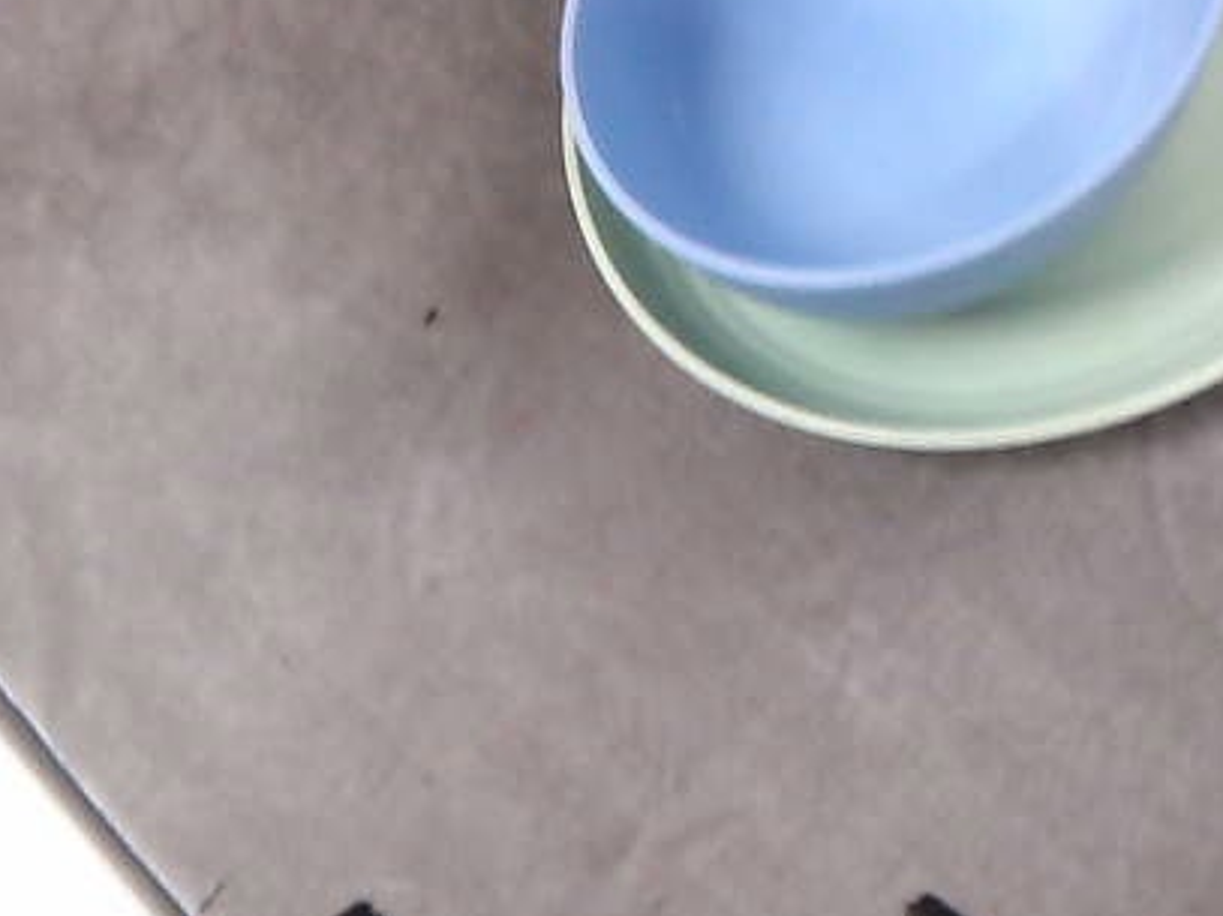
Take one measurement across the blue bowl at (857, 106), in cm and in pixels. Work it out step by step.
Real size ≈ 12.4 cm
Edges: (569, 109), (1176, 109)
Size in pixels = 1176 - 569 = 607 px
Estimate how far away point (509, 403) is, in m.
0.35
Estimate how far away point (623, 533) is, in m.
0.33
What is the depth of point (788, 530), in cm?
31.2
